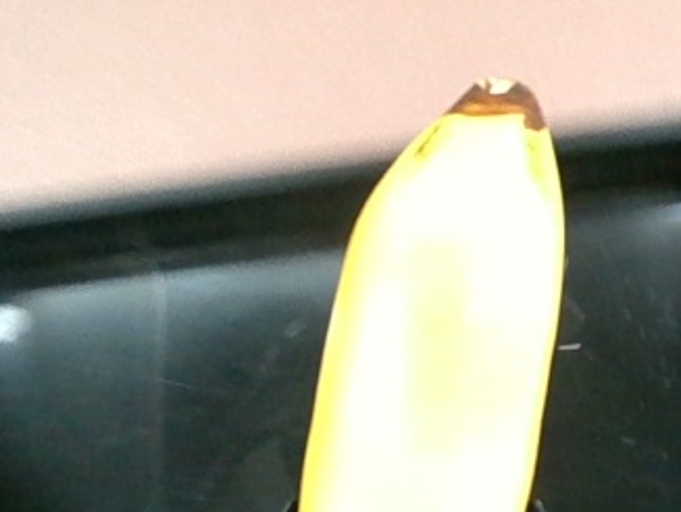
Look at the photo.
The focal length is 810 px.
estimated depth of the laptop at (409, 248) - not in frame
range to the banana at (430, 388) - 117 millimetres
